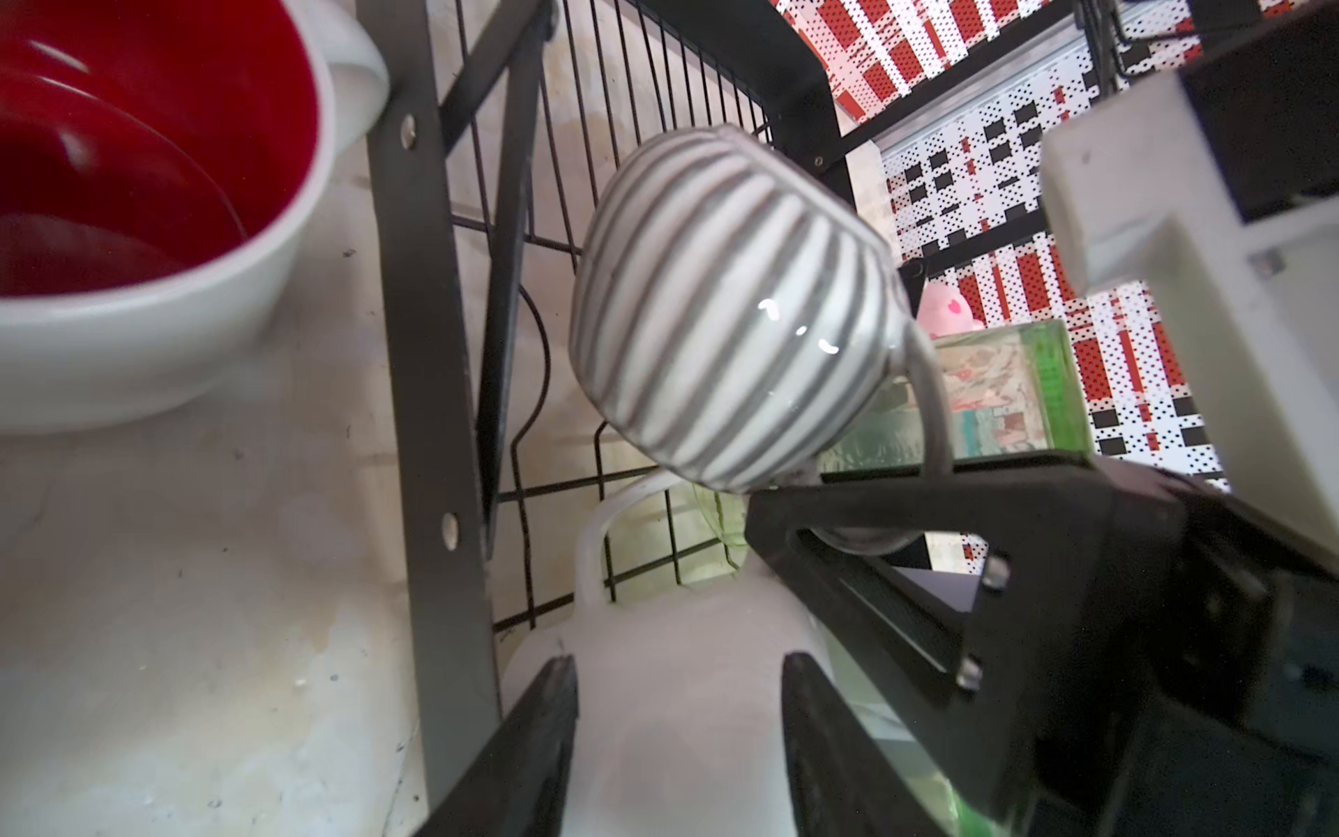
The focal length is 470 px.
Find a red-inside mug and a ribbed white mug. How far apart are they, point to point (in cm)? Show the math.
Red-inside mug: pixel (183, 111), depth ≈ 11.1 cm
Ribbed white mug: pixel (746, 326), depth ≈ 10.6 cm
Offset across the image ≈ 14.1 cm
Depth offset = 11.1 - 10.6 = 0.5 cm
Straight-line distance = sqrt(offset across the image^2 + depth offset^2) = sqrt(14.1^2 + 0.5^2) = 14.1 cm
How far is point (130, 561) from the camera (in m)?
0.111
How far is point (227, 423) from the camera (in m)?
0.128
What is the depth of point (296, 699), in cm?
12.7
